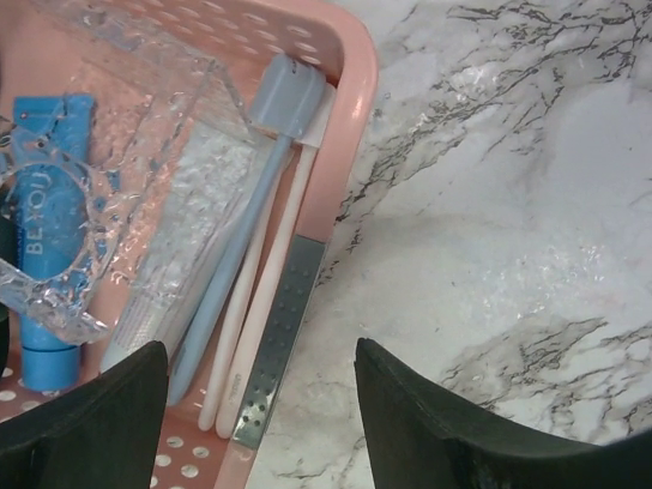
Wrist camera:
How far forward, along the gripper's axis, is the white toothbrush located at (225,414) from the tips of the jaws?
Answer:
around 0.033 m
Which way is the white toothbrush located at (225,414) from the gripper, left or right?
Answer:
left
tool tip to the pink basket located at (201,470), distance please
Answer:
around 0.115 m
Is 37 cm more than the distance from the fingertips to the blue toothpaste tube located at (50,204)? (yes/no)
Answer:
yes
